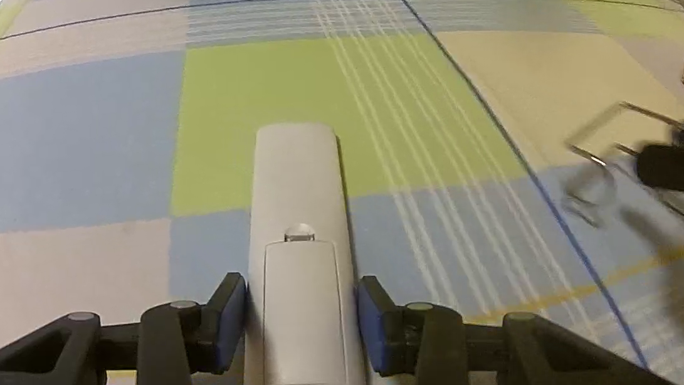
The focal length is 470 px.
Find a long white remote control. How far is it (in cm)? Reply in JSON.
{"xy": [304, 363], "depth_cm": 12.7}
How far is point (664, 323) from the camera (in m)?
0.148
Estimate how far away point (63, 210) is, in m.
0.198
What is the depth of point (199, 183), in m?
0.212
